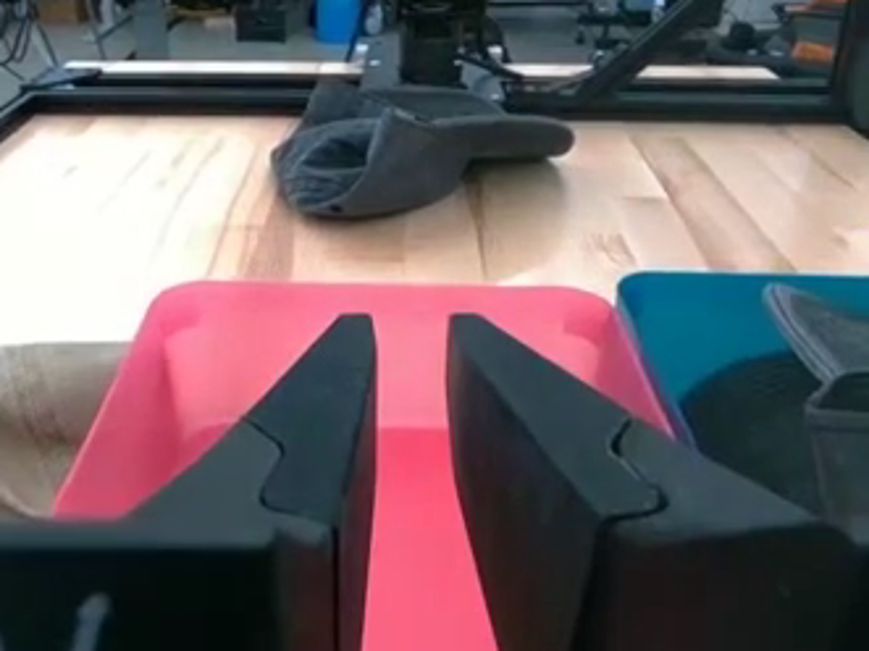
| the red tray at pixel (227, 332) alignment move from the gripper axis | 58 millimetres left; 118 millimetres down |
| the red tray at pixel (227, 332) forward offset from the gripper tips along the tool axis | 229 millimetres |
